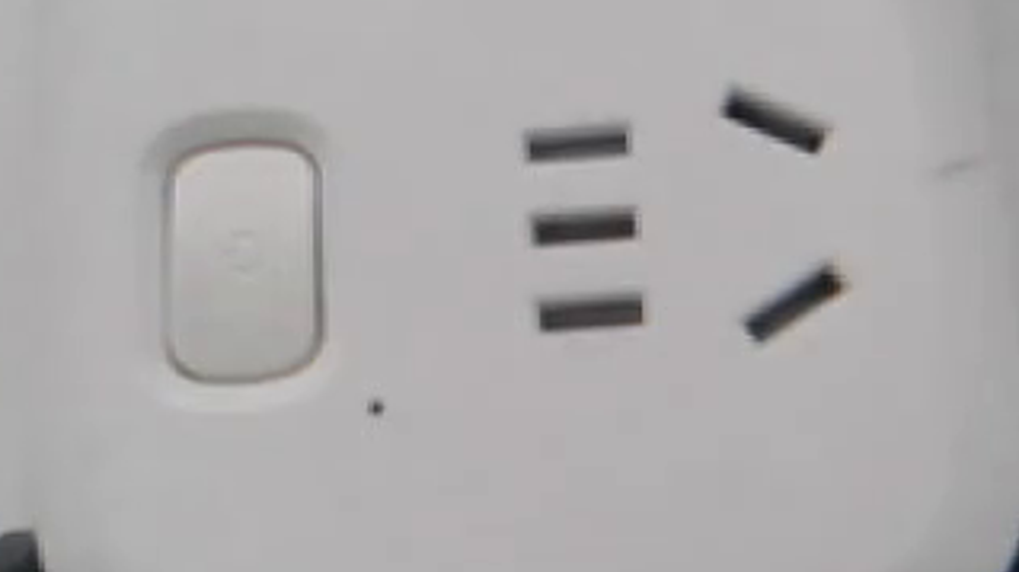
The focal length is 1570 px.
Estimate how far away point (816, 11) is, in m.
0.105
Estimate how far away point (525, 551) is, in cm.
9.7
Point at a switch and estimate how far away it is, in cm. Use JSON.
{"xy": [241, 199], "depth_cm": 10.4}
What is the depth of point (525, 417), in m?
0.099
